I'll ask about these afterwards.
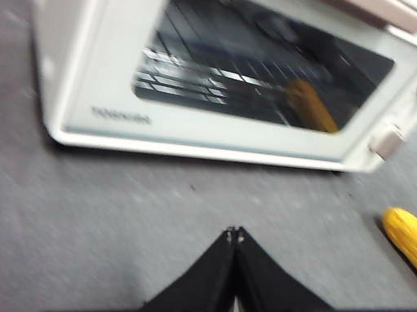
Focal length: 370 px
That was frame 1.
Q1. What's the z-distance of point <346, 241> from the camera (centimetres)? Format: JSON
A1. {"result_cm": 35.5}

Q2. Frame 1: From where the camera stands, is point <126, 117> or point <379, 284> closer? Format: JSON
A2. {"result": "point <126, 117>"}

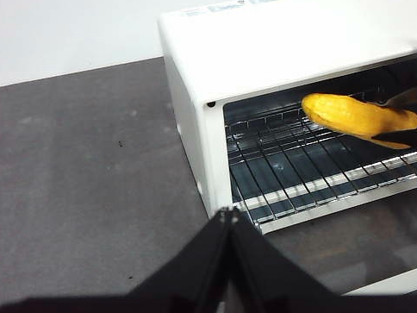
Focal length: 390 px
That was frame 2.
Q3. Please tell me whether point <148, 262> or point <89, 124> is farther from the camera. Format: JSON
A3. {"result": "point <89, 124>"}

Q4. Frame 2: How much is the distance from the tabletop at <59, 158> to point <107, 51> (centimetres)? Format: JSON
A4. {"result_cm": 28.9}

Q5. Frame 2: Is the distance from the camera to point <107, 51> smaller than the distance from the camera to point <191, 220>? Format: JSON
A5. {"result": false}

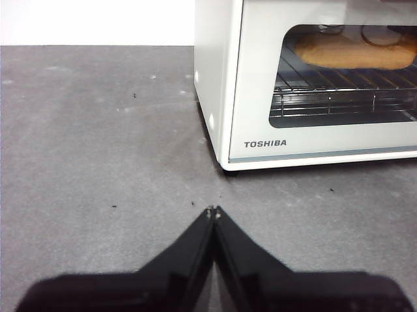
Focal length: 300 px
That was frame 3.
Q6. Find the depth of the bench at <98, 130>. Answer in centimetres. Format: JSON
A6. {"result_cm": 37.6}

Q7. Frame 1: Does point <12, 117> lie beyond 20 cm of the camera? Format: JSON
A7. {"result": true}

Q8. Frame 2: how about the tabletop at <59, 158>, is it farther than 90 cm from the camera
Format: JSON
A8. {"result": false}

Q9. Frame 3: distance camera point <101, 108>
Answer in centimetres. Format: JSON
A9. {"result_cm": 42.4}

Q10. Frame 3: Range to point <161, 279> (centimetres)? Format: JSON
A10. {"result_cm": 5.6}

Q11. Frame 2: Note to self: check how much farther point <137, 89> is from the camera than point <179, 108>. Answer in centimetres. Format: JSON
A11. {"result_cm": 25.7}

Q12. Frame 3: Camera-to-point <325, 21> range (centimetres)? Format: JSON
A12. {"result_cm": 21.1}

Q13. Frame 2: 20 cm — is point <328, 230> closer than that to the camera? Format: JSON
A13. {"result": false}

